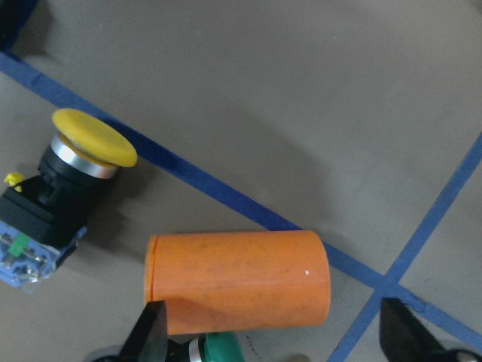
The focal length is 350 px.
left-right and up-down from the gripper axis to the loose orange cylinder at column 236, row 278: 15 millimetres to the left; 17 millimetres up
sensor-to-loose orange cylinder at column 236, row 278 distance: 151 millimetres
